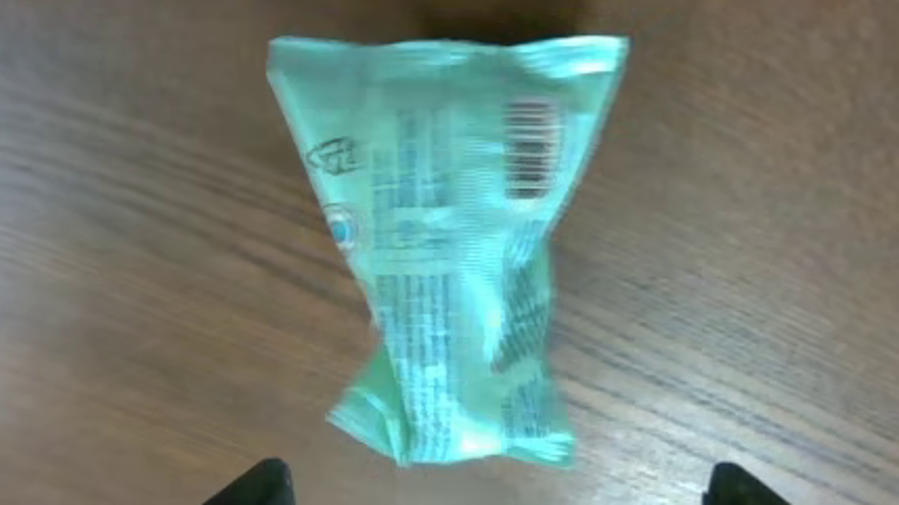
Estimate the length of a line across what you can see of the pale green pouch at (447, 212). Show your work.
Physical size ≈ 10.7 cm
Edges: (447, 42), (447, 462)
Size in the image = 462 − 42 = 420 px
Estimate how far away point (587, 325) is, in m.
0.221
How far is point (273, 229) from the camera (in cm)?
20.8
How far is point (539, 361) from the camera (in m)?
0.186
